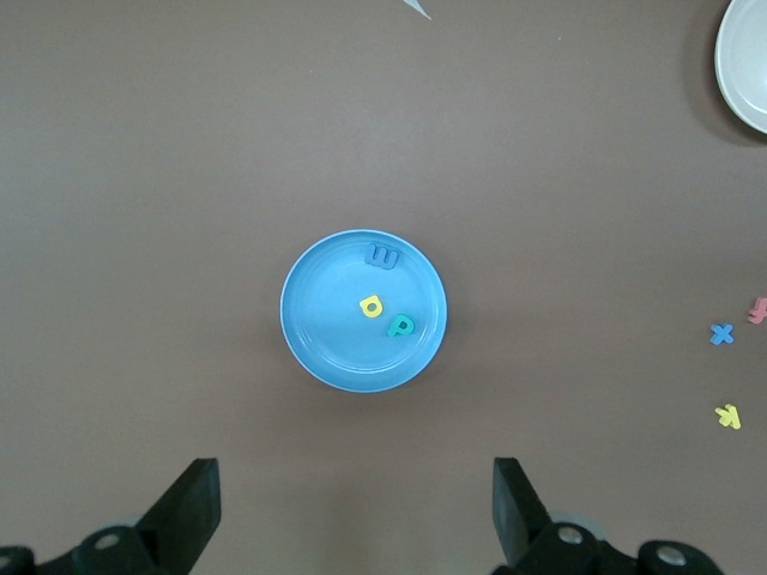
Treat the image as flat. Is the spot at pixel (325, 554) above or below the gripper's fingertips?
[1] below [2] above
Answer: 1
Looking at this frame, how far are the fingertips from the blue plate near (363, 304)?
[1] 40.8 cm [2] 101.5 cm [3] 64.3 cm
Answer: 1
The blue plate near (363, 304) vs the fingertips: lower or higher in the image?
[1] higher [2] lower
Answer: 1
